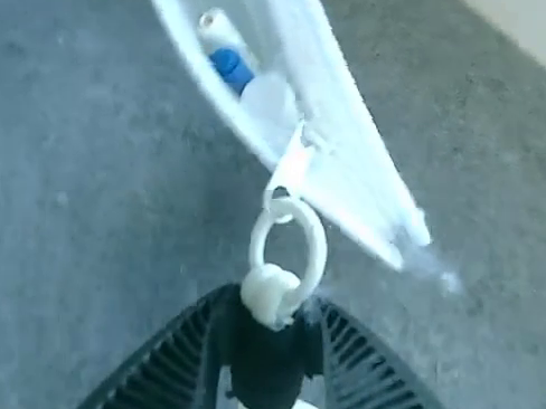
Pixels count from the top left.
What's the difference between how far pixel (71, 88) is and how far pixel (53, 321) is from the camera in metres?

Around 0.078 m

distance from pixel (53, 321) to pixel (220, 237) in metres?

Around 0.094 m

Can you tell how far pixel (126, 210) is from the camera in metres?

Around 0.292 m

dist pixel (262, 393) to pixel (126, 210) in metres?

Around 0.196 m

